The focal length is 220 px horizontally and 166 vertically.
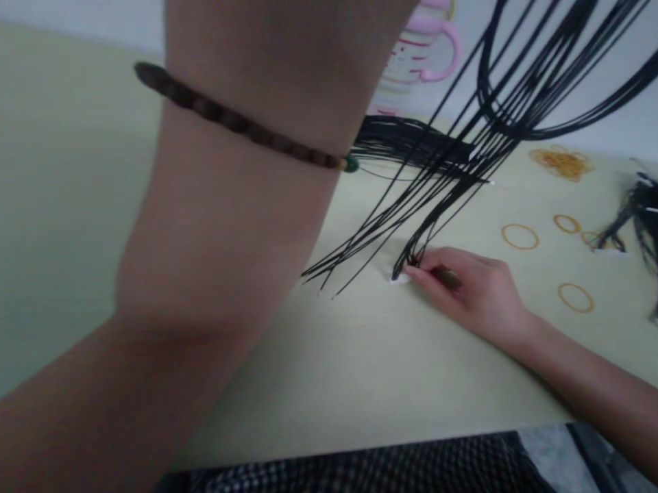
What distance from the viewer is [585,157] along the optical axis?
1.159 ft

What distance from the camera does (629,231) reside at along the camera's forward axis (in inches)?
9.12

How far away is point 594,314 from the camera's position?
17.0cm

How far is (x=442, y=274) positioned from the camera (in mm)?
176

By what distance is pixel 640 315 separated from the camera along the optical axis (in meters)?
0.16

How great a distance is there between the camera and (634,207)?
26.0 centimetres

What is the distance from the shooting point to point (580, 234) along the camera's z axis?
231 mm

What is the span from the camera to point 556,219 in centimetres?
24.6

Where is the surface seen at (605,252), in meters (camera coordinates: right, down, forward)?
(0.378, 0.012, 0.212)

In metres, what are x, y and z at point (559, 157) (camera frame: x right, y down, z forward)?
(0.465, -0.246, 0.337)

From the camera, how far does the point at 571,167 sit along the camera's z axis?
12.77 inches

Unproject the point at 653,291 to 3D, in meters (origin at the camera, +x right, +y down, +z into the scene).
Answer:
(0.403, 0.077, 0.176)
